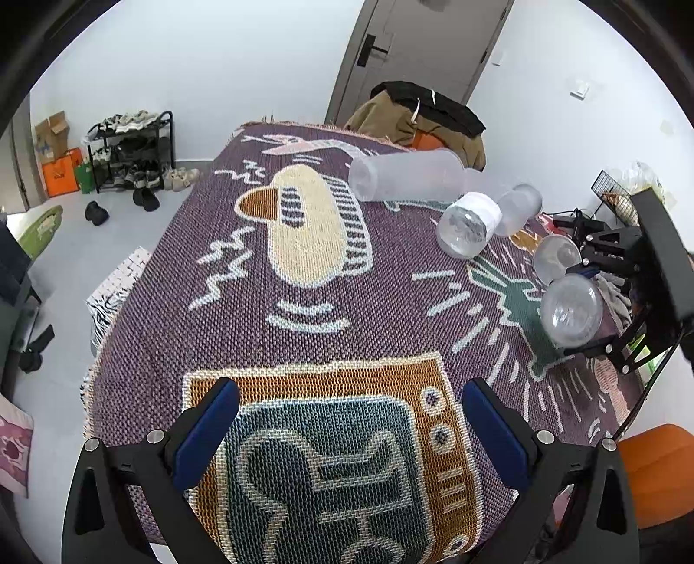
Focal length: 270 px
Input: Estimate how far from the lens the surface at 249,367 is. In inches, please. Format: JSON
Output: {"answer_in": 6.3}
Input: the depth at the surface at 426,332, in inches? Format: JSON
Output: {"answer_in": 8.6}
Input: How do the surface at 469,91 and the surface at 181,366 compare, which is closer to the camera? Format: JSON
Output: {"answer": "surface at 181,366"}
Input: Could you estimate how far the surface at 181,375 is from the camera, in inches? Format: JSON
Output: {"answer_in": 5.5}
